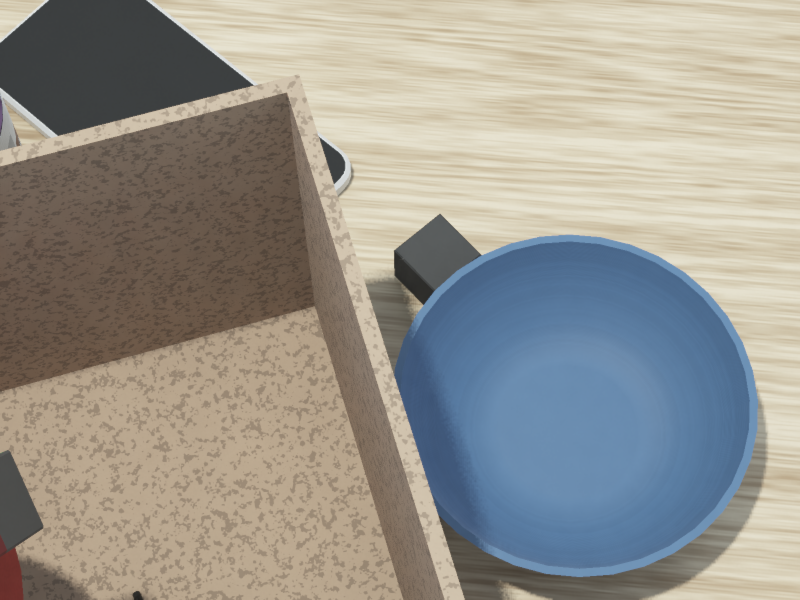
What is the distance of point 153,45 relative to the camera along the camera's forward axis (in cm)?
77.0

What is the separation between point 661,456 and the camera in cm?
69.6

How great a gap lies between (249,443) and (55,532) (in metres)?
0.08

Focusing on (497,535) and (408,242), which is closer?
(497,535)

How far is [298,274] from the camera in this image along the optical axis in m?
0.69

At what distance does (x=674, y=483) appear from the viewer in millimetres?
686

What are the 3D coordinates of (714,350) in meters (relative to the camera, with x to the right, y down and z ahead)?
(0.120, 0.019, 0.690)

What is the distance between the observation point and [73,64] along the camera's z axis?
767 mm

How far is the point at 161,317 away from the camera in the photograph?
69.4cm

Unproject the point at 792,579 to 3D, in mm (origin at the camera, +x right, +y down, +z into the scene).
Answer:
(147, 105, 681)

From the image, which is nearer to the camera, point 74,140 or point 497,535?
point 74,140

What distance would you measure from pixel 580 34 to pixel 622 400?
17.0cm

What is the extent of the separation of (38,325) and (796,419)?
0.961 ft

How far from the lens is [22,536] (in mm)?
524

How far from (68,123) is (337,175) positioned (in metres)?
0.12

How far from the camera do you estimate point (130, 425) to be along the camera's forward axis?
0.71 metres

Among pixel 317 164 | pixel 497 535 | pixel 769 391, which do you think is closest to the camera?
pixel 317 164

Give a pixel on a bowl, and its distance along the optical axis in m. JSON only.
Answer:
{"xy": [577, 405], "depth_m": 0.706}
